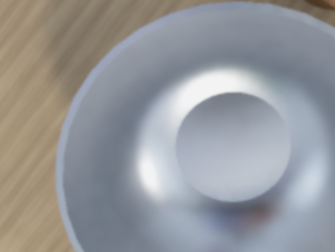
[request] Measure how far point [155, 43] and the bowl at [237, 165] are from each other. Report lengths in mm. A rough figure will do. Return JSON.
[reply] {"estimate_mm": 86}
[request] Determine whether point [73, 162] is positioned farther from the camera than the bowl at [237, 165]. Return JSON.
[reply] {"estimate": false}
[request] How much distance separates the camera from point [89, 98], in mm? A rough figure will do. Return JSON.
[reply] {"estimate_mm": 214}
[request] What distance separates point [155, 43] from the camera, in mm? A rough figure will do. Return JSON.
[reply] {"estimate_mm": 216}
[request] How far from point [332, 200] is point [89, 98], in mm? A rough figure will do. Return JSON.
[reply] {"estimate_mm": 132}
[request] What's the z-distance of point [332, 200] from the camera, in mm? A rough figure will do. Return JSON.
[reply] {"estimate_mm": 247}
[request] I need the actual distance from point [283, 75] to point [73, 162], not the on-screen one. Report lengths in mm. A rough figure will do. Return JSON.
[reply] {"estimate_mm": 109}
